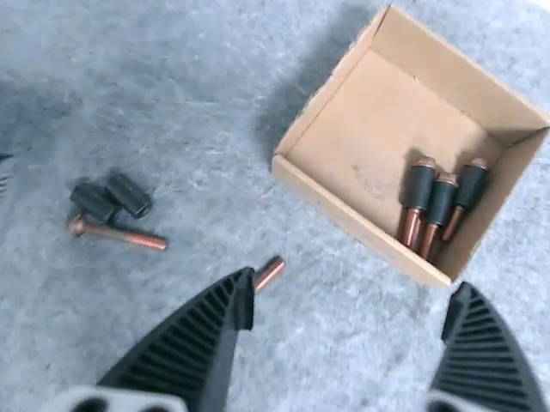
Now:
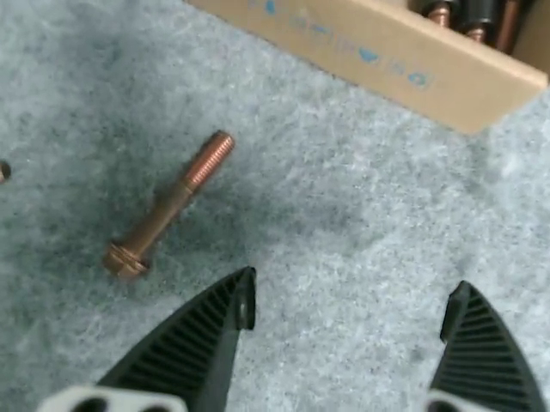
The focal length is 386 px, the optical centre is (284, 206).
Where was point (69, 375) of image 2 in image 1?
hidden
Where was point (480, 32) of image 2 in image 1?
[435, 227]
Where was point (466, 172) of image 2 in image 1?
[413, 304]
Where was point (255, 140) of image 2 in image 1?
[297, 265]
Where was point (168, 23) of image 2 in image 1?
[260, 188]
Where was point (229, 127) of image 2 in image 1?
[284, 254]
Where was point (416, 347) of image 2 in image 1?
[364, 398]
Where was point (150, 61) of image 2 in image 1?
[246, 209]
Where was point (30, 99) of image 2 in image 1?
[178, 221]
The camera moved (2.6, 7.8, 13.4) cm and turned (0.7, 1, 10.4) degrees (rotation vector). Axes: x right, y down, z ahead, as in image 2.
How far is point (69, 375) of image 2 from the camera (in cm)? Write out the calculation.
Match in image 1: hidden, so can't triangulate
Depth ≈ 15.4 cm
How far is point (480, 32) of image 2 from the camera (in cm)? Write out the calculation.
Match in image 1: (435, 227)
Lens distortion: small
Without the rotation = (435, 227) rotated by (-0.7, -1, -10.4) degrees = (429, 205)
Disparity in y = 205 - 32 = 173 px
Pixels from centre = 205 - 206 = -1 px
Depth = (focal length · move down - pixels from centre · move ahead) / disparity = (386 · 7.8 - (-1) · 13.4) / 173 = (3010.8 - (-13.4)) / 173 = 3024.2 / 173 = 17.5 cm
